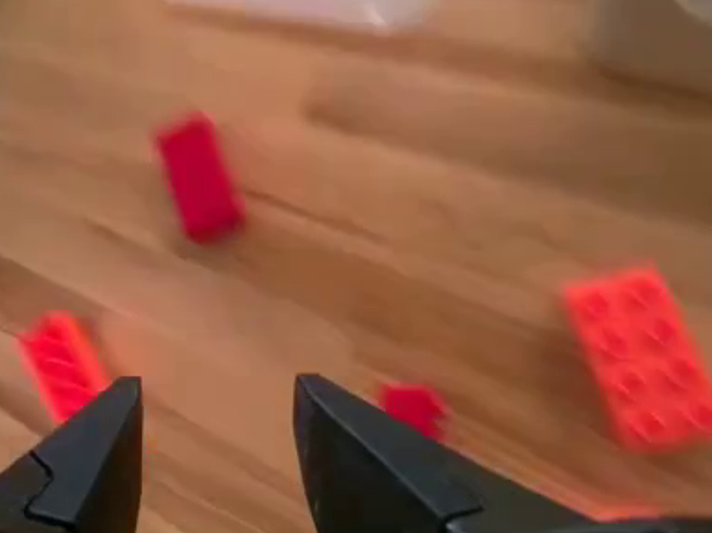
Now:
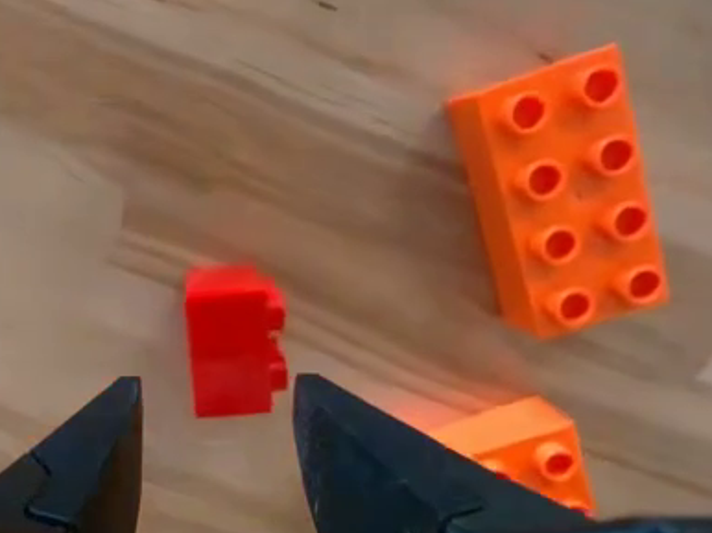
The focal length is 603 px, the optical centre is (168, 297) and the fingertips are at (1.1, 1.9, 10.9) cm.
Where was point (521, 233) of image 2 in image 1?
[607, 376]
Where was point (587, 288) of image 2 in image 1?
[660, 415]
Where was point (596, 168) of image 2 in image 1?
[652, 338]
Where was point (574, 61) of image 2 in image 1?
[622, 273]
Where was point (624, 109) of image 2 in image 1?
[664, 303]
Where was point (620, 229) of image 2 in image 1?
[677, 377]
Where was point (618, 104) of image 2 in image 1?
[658, 299]
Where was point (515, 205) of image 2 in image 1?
[601, 359]
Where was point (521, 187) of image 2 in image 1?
[602, 348]
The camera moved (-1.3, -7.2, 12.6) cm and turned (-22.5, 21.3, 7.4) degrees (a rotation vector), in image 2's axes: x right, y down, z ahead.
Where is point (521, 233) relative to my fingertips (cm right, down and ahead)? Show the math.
In image 1: (607, 376)
Lens distortion: small
Corrected for the turn = (607, 376) rotated by (22.5, -21.3, -7.4) degrees = (327, 103)
Shift in x = 327 - 521 = -194 px
Pixels from centre = 327 - 168 = 159 px
Depth = (focal length * move right - pixels from centre * move ahead) / shift = (603 * (-1.3) - 159 * 12.6) / (-194) = (-783.9 - 2003.4) / (-194) = -2787.3 / (-194) = 14.4 cm
Right of the camera = (x - centre x) * depth / focal length = (521 - 168) * 14.4 / 603 = 8.4 cm
Down from the camera = (y - centre y) * depth / focal length = (233 - 297) * 14.4 / 603 = -1.5 cm
Offset = (right, down, depth) - fingertips = (8.4, -1.5, 14.4) - (1.1, 1.9, 10.9) = (7.3, -3.4, 3.5) cm
Between the fingers? no
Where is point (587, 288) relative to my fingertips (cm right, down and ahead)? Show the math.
In image 1: (660, 415)
Lens distortion: small
Corrected for the turn = (660, 415) rotated by (22.5, -21.3, -7.4) degrees = (362, 133)
Shift in x = 362 - 587 = -225 px
Pixels from centre = 362 - 168 = 194 px
Depth = (focal length * move right - pixels from centre * move ahead) / shift = (603 * (-1.3) - 194 * 12.6) / (-225) = (-783.9 - 2444.4) / (-225) = -3228.3 / (-225) = 14.3 cm
Right of the camera ≈ 10.1 cm
Down from the camera ≈ -0.2 cm
Offset = (right, down, depth) - fingertips = (10.1, -0.2, 14.3) - (1.1, 1.9, 10.9) = (9.0, -2.1, 3.4) cm
Between the fingers? no
